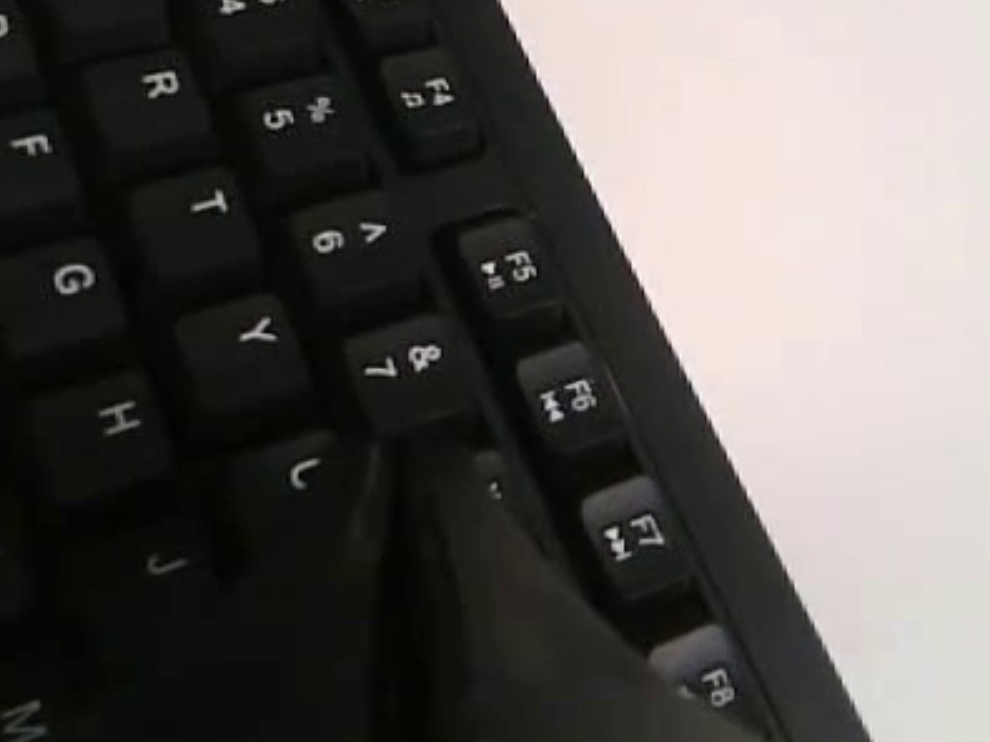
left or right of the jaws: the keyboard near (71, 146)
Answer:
left
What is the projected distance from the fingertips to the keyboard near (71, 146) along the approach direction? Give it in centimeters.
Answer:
5.8 cm
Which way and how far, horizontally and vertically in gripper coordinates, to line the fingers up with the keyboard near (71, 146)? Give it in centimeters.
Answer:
left: 4.2 cm; up: 2.9 cm
